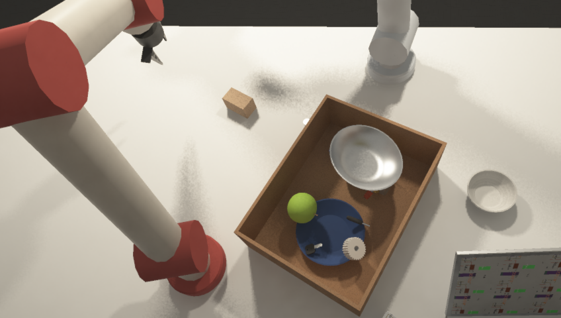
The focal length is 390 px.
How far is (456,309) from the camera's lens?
0.766 m

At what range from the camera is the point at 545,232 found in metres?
0.833

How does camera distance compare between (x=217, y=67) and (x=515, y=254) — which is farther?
(x=217, y=67)

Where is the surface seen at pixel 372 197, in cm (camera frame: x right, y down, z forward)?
(22.3, 9.2, 93.4)

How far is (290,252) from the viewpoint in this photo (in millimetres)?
909

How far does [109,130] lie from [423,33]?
981mm

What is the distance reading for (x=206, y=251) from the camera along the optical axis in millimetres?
838

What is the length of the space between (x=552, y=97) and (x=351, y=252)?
0.653m

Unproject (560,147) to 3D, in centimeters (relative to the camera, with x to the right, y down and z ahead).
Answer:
(65.9, -2.7, 91.0)

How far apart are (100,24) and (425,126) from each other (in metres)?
0.775

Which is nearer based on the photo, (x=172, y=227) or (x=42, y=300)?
(x=172, y=227)

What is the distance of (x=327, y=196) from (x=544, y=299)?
0.475 metres

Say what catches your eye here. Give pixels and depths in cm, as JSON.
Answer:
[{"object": "key", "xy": [311, 248], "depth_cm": 87.5}, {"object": "box", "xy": [239, 103], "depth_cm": 107.8}, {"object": "bowl", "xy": [366, 158], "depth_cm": 88.9}, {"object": "gear", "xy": [354, 248], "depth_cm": 83.3}]

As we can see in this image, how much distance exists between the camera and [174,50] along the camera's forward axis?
4.219 feet

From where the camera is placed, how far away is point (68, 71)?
471 millimetres

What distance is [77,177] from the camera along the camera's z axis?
0.546m

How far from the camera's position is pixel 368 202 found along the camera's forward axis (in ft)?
3.051

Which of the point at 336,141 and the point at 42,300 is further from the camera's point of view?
the point at 42,300
